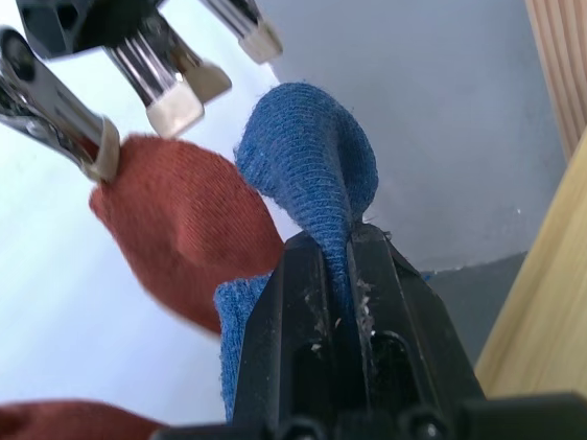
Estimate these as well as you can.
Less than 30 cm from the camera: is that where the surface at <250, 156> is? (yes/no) Yes
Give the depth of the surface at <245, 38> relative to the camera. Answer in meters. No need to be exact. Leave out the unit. 0.15
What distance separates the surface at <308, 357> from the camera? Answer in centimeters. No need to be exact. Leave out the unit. 6
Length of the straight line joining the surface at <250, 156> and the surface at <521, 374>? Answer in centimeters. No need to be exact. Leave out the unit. 18
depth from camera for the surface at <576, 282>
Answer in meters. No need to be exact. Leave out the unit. 0.22
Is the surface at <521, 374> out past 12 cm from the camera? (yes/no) Yes
